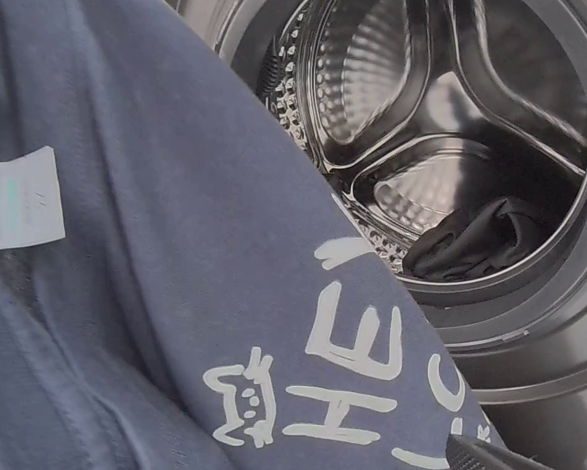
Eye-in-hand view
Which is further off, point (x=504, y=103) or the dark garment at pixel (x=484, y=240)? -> point (x=504, y=103)
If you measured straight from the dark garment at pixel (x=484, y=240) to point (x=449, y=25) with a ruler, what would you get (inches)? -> about 11.2 in
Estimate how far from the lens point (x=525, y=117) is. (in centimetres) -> about 35.8 cm
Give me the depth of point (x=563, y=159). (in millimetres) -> about 350 mm
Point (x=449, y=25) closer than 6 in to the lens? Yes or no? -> no
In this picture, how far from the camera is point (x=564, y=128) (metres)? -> about 0.339 m
